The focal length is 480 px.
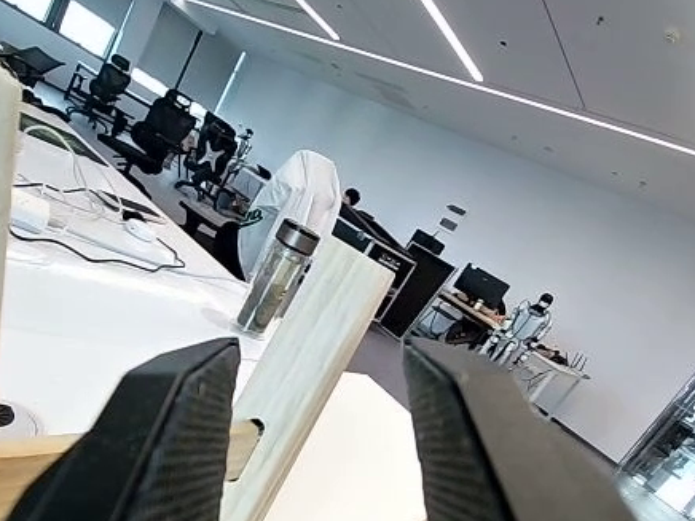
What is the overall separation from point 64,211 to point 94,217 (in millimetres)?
58

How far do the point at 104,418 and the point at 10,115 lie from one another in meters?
0.058

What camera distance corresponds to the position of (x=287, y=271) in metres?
0.743

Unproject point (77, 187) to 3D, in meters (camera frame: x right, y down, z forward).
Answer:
(-0.553, -0.149, 0.980)

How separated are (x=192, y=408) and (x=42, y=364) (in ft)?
1.335

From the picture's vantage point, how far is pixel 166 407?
64mm

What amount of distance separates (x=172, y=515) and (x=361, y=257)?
168 millimetres

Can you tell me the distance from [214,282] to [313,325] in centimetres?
71.6

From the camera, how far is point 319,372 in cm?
20.9

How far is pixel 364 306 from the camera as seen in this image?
8.47 inches

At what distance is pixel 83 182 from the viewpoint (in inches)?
40.50

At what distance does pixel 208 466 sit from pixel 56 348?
434mm

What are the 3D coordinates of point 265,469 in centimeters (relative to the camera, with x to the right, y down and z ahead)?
(-3.6, 9.2, 20.1)

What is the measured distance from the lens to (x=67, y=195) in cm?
88.9

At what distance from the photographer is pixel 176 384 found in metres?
0.069

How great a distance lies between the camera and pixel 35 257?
586mm

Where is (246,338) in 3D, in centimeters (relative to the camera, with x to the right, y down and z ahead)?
(-15.6, 12.1, 72.6)

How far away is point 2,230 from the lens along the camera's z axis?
8.8 cm
